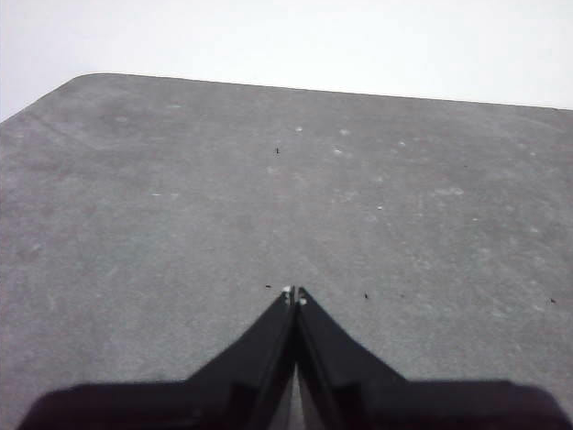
Tell me how far into the scene pixel (37, 393) sits, measured from the camera. I need it in mm.
=> 231 millimeters
Can you measure pixel (37, 393) to pixel (446, 207) (mm)?
=> 381 millimeters
For pixel (446, 207) and pixel (486, 374), whose distance to the camera is larger?
=> pixel (446, 207)
